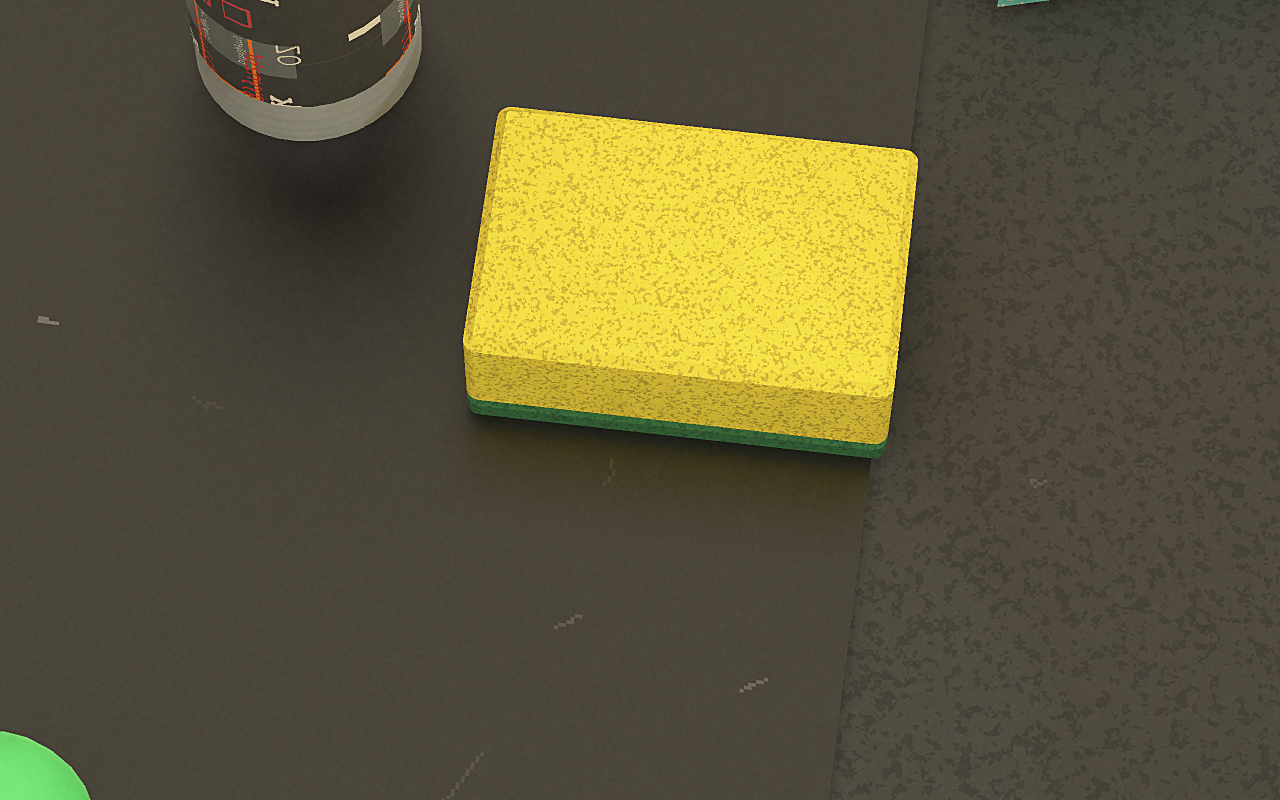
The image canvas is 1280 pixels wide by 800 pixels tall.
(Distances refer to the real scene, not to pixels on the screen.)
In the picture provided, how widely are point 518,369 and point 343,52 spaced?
77 mm

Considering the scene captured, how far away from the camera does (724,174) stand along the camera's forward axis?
874 mm

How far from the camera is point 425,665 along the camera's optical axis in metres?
0.86

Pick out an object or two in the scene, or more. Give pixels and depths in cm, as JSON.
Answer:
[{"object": "sponge", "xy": [690, 282], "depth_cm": 86.4}]

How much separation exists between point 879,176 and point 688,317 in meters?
0.05

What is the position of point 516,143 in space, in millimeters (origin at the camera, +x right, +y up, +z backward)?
(-25, 52, -877)

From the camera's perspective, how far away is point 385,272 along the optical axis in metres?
0.90

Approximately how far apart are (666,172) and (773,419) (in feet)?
0.18

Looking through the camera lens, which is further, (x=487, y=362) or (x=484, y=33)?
(x=484, y=33)

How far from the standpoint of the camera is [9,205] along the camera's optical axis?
2.975 feet

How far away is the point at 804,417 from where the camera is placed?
34.17 inches

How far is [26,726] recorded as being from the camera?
85.7 centimetres

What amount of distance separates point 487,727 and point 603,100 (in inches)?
5.69

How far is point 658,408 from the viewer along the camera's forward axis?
87.2cm

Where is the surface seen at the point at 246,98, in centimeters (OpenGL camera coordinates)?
(-8.3, 6.3, -90.3)

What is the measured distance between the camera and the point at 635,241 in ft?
2.85
